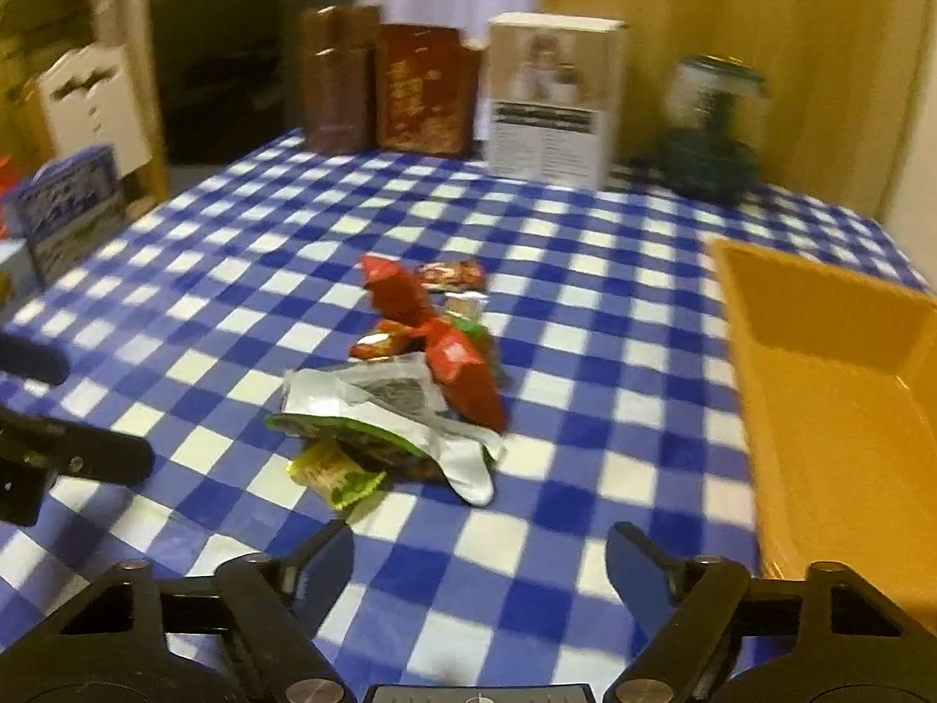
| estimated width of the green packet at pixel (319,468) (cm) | 2.4 |
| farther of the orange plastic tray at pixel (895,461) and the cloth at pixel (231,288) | cloth |
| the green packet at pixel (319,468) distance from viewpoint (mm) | 268 |
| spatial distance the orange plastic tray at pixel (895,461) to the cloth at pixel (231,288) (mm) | 491 |
